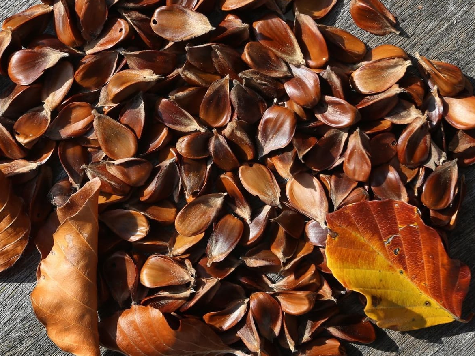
Q1. What's the depth to the yellow and orange leaf at pixel (x=395, y=265) (m)? No need to be exact. Use a full sentence.
A1. Seen from the camera, the yellow and orange leaf at pixel (x=395, y=265) lies at a depth of 0.21 m.

Q2. How far from the camera would you say the orange leaf at pixel (x=72, y=277) is (m)? No need to be exact. Use a full sentence.
A2. From the lens, the orange leaf at pixel (x=72, y=277) is about 0.21 m away.

Q3. If you stretched a string from the point at (x=435, y=43) straight to the orange leaf at pixel (x=72, y=277), how long would it be (m)? No need to be exact. Use a full sentence.
A3. The distance from the point at (x=435, y=43) to the orange leaf at pixel (x=72, y=277) is 0.13 m.

Q4. Camera-to-point at (x=463, y=60) range (m)? No need to be exact. Use a full sentence.
A4. From where the picture was taken, the point at (x=463, y=60) is about 0.22 m away.

Q5. Check whether the distance from the camera to the point at (x=435, y=43) is below 0.1 m. Write 1 for yes and 0 for no.
A5. 0

